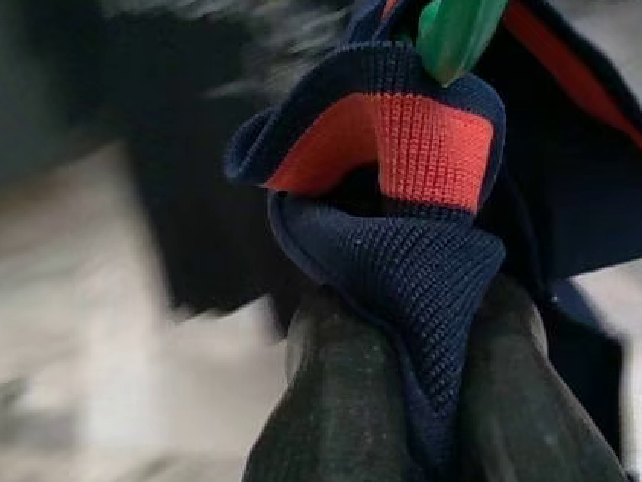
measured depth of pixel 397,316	7 cm.
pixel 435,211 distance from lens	7 cm.
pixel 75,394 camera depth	88 cm.
